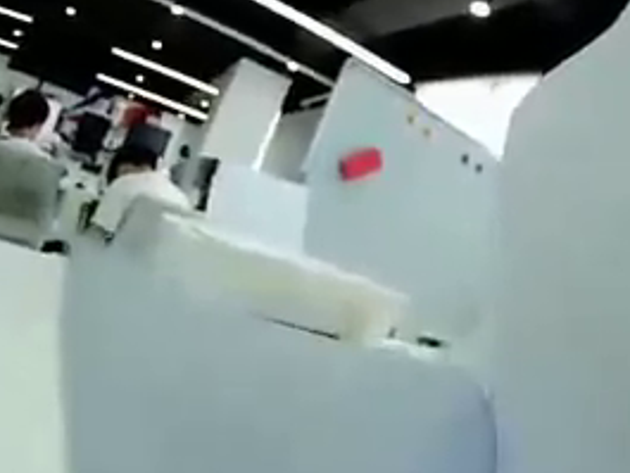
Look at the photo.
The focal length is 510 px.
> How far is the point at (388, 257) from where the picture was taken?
The point at (388, 257) sits about 52.6in away.
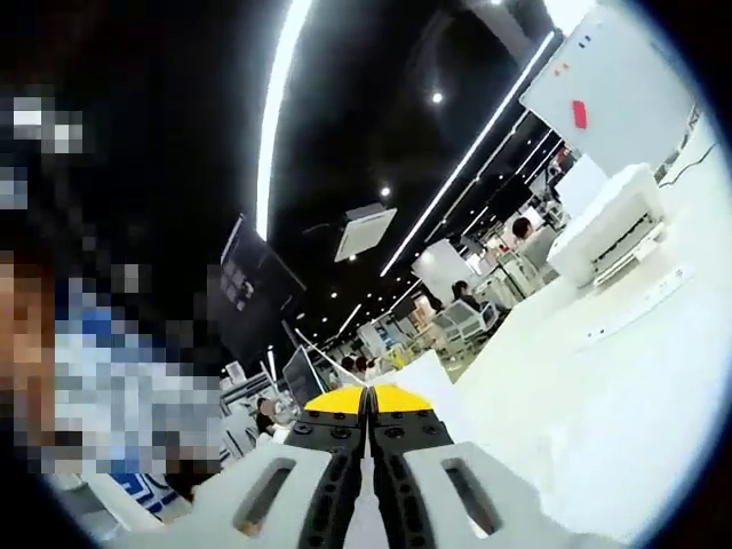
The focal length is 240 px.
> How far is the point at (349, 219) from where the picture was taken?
The point at (349, 219) sits about 126.1in away.
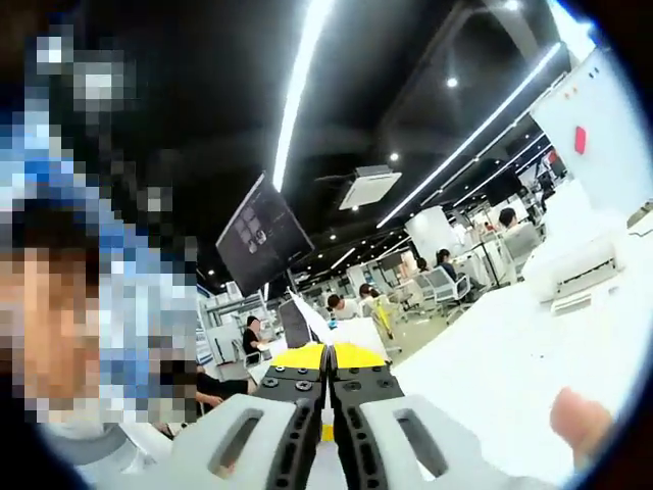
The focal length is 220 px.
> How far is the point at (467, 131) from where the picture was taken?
The point at (467, 131) sits about 117.0in away.
